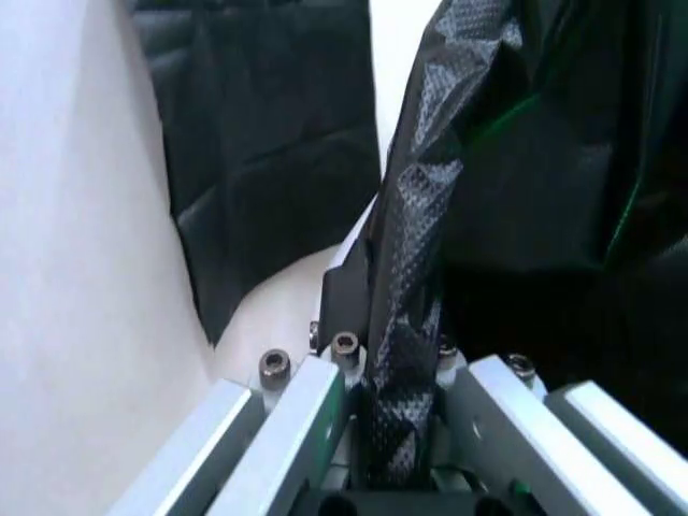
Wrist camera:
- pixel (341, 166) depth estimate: 45.6 centimeters
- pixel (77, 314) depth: 31.5 centimeters
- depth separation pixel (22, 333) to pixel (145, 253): 5.8 centimeters
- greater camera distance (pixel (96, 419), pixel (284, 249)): pixel (284, 249)
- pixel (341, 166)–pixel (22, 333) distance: 34.5 centimeters
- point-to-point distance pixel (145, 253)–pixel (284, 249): 15.7 centimeters
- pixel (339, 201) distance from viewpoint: 46.6 centimeters
